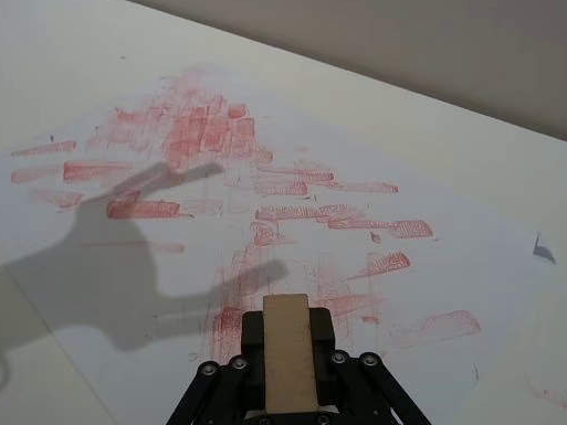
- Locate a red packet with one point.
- I don't see the red packet anywhere in the frame.
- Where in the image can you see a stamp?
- (287, 356)
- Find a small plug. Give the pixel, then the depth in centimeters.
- I don't see any small plug in this image.
